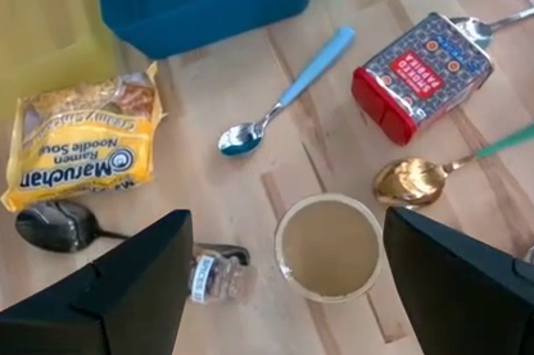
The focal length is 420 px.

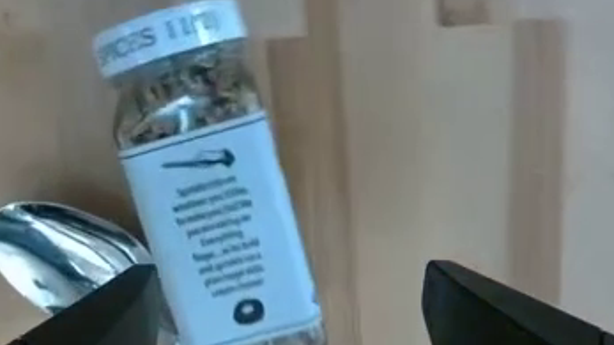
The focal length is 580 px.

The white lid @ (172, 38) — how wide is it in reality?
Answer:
around 1.1cm
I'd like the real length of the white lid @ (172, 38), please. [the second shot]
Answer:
around 4.1cm
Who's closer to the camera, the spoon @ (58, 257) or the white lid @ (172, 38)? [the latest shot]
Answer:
the white lid
